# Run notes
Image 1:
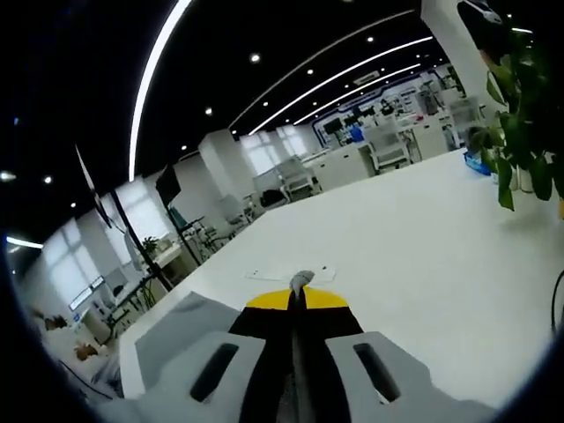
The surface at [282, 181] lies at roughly 2.96 m from the camera.
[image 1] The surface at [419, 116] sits 1.95 m from the camera.
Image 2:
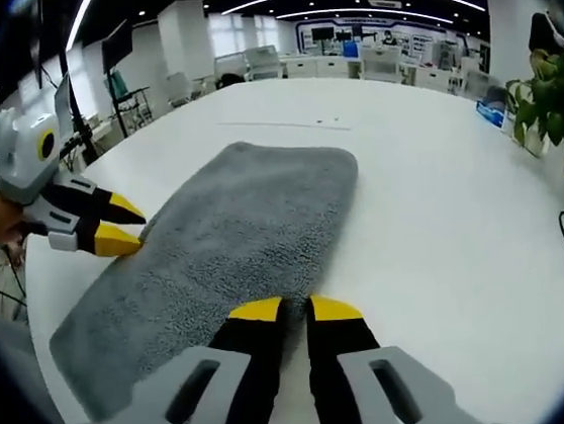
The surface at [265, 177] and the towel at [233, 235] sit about 0.08 m from each other.
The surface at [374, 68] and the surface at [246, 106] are 2.22 m apart.
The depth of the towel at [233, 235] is 0.17 m.
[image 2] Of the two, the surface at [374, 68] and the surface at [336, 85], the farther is the surface at [374, 68].
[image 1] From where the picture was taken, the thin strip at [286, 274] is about 0.44 m away.
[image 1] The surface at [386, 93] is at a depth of 4.93 m.
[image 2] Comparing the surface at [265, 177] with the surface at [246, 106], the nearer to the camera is the surface at [265, 177].
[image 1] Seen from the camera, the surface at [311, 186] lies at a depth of 2.88 m.
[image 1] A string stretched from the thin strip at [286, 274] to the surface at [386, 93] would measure 6.83 m.
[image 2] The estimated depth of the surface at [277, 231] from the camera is 0.16 m.
